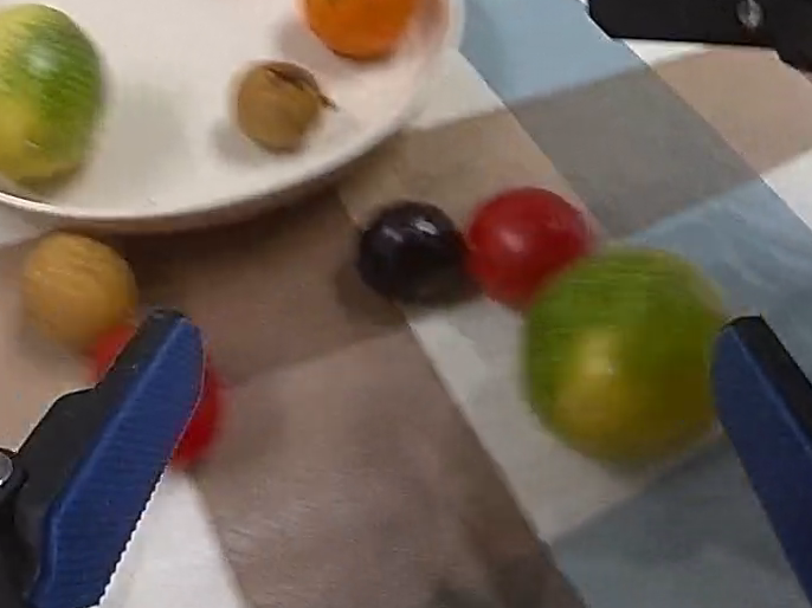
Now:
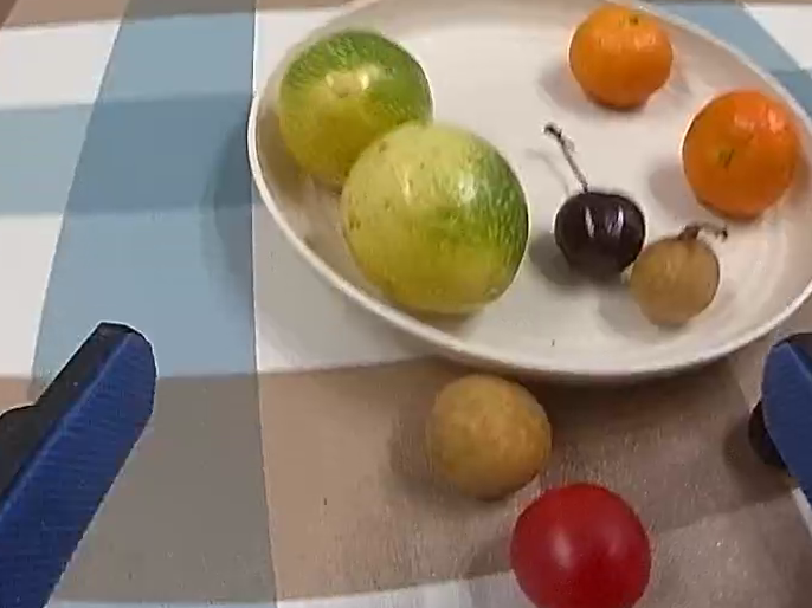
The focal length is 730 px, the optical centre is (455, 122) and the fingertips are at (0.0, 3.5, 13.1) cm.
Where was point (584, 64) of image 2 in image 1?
out of view
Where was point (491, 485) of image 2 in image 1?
[78, 336]
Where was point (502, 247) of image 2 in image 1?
[41, 101]
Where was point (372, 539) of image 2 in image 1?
out of view
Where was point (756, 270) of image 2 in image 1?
[377, 100]
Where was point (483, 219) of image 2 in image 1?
[17, 75]
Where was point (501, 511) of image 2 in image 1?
[92, 361]
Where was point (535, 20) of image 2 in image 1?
out of view
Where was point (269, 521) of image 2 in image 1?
out of view
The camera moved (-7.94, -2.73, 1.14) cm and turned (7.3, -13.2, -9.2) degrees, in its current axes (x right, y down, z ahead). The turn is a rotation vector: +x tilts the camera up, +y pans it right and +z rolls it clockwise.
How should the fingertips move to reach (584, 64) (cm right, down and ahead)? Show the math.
Match in image 1: out of view, so can't triangulate
Depth ≈ 32.1 cm
Right of the camera = (x − centre x) × depth / focal length = (584 − 455) × 32.1 / 730 = 5.7 cm
Down from the camera = (y − centre y) × depth / focal length = (64 − 122) × 32.1 / 730 = -2.6 cm
Offset = (right, down, depth) − fingertips = (5.7, -2.6, 32.1) − (0.0, 3.5, 13.1) = (5.7, -6.1, 19.0) cm
Between the fingers? no
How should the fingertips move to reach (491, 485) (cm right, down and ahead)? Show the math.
Match in image 1: (78, 336)
Lens distortion: too large to triangulate
Depth ≈ 17.3 cm
Right of the camera ≈ 0.9 cm
Down from the camera ≈ 9.5 cm
Offset = (right, down, depth) − fingertips = (0.9, 9.5, 17.3) − (0.0, 3.5, 13.1) = (0.9, 6.0, 4.2) cm
Between the fingers? no
